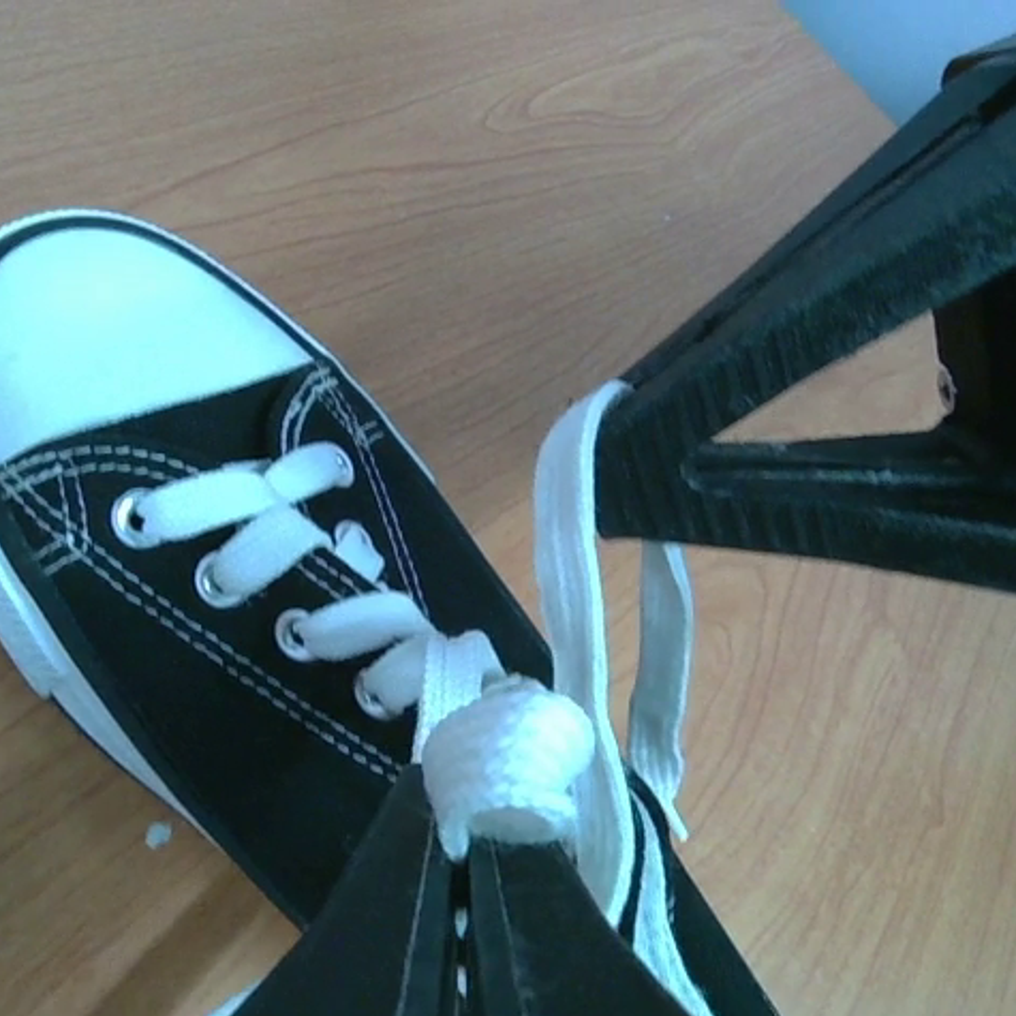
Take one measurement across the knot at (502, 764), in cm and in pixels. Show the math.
Actual size ≈ 1.6 cm
Endpoints: (424, 781), (593, 746)
Apparent size = √((593 − 424)² + (781 − 746)²) = 173 px
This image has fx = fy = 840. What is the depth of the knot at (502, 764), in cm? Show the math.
Distance = focal length × actual size / apparent size = 840 × 1.6 / 173 = 7.8 cm
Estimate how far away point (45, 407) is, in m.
0.142
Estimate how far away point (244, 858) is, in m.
0.134
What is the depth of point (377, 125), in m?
0.282
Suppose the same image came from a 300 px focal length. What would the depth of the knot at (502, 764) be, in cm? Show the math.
Distance = focal length × actual size / apparent size = 300 × 1.6 / 173 = 2.8 cm
